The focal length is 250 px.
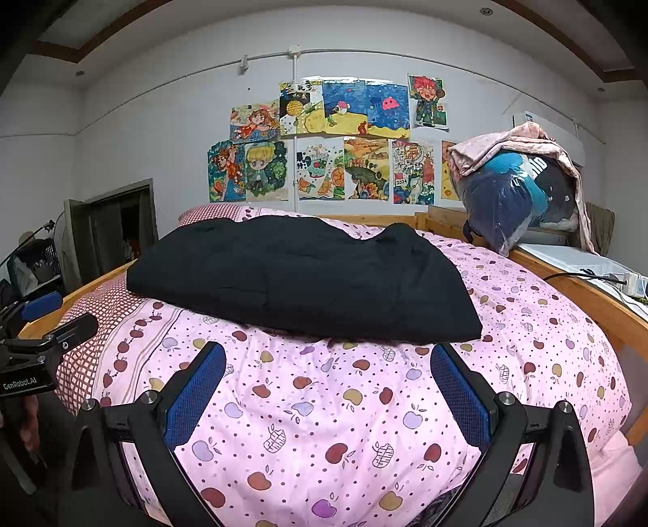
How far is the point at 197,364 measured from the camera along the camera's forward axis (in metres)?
0.09

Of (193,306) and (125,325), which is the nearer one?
(125,325)

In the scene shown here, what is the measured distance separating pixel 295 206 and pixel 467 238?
0.95 meters

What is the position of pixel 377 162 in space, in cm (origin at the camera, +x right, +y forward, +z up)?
(29.0, 129.7, 63.0)

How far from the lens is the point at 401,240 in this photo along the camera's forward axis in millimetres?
440

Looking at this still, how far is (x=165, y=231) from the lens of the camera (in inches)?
57.11

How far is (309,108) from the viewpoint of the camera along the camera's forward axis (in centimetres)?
119.6

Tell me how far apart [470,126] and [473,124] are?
0.03 meters

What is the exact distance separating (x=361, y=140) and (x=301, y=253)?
1200mm

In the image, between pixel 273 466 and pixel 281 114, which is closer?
pixel 273 466

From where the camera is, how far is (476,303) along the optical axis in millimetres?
375

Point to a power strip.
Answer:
(632, 284)

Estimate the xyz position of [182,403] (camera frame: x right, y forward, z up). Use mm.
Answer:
(-48, 66, -44)

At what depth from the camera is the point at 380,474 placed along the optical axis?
153mm

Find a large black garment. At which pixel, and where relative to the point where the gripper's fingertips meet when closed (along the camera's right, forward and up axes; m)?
[304, 280], offset (-0.027, 0.166, 0.029)

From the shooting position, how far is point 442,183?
1.32 m

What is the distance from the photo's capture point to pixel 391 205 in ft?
4.52

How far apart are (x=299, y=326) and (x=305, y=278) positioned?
60 millimetres

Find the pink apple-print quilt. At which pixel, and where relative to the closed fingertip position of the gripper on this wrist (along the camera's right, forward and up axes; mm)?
(324, 405), offset (-2, 71, -81)

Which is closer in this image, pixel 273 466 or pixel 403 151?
pixel 273 466
